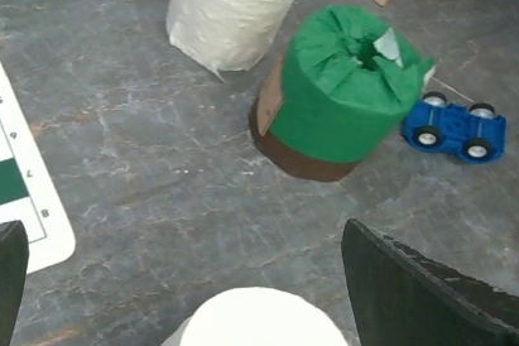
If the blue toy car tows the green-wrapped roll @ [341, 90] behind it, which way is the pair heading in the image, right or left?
Right

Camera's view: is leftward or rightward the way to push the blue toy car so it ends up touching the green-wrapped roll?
Leftward

